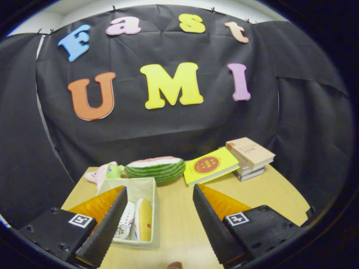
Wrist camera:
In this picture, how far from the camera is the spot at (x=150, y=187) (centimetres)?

~42.0 cm.

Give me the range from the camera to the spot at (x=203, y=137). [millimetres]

~861 mm.

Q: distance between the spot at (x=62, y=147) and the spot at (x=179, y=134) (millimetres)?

~890 mm.

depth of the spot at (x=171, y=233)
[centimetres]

~33.1 cm.

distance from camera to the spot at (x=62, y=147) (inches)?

~27.6 in.

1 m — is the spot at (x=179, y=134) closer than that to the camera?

Yes.

